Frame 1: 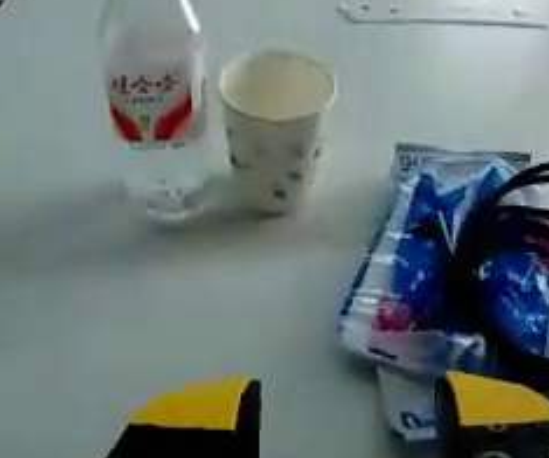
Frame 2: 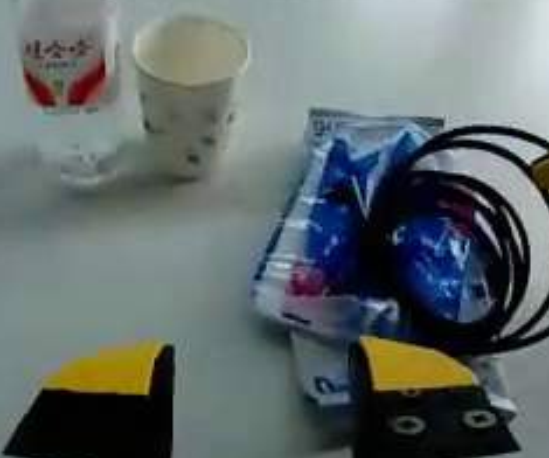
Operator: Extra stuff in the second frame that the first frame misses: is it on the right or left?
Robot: right
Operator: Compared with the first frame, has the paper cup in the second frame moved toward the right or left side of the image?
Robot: left
